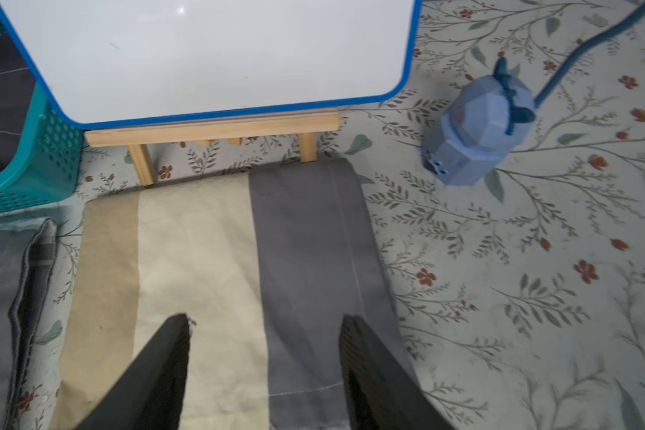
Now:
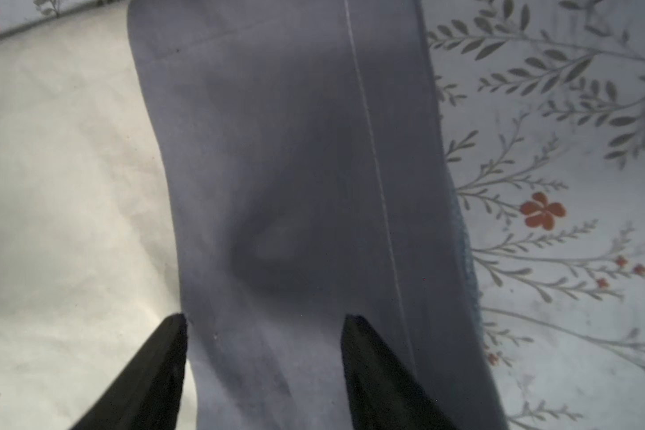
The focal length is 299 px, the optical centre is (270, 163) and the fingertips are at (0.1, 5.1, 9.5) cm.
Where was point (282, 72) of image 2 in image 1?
[310, 205]
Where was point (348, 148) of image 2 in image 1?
[336, 237]
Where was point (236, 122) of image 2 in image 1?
[291, 224]
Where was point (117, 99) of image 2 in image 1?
[239, 211]
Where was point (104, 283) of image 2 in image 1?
[217, 301]
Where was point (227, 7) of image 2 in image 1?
[289, 180]
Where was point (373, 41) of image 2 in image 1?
[346, 200]
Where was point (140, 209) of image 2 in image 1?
[244, 260]
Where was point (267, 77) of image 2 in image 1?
[304, 206]
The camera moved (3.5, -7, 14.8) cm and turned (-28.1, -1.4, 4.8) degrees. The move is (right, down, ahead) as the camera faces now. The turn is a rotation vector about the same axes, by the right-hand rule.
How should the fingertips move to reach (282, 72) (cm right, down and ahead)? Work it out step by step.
Same point in image 1: (310, 205)
Lens distortion: small
Corrected for the turn = (310, 205) rotated by (28.1, 1.4, -4.8) degrees = (317, 49)
Shift in x = 317 - 282 = 35 px
Pixels from centre = 317 - 270 = 47 px
Depth = (focal length · move right - pixels from centre · move ahead) / shift = (299 · 3.5 - 47 · 14.8) / 35 = (1046.5 - 695.6) / 35 = 350.9 / 35 = 10.0 cm
Right of the camera ≈ 0.4 cm
Down from the camera ≈ -2.9 cm
From the fingertips = (right, down, depth) - fingertips = (0.4, -2.9, 10.0) - (0.1, 5.1, 9.5) = (0.3, -8.0, 0.5) cm
If I closed now, would that point be between the fingertips? no
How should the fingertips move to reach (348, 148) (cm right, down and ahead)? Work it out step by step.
Same point in image 1: (336, 237)
Lens distortion: small, but non-square pixels can throw off triangulation
Depth ≈ 10.7 cm
Right of the camera = (x - centre x) · depth / focal length = (348 - 270) · 10.7 / 299 = 2.8 cm
Down from the camera = (y - centre y) · depth / focal length = (148 - 163) · 10.7 / 299 = -0.5 cm
From the fingertips = (right, down, depth) - fingertips = (2.8, -0.5, 10.7) - (0.1, 5.1, 9.5) = (2.7, -5.6, 1.2) cm
If I closed now, would that point be between the fingertips? no
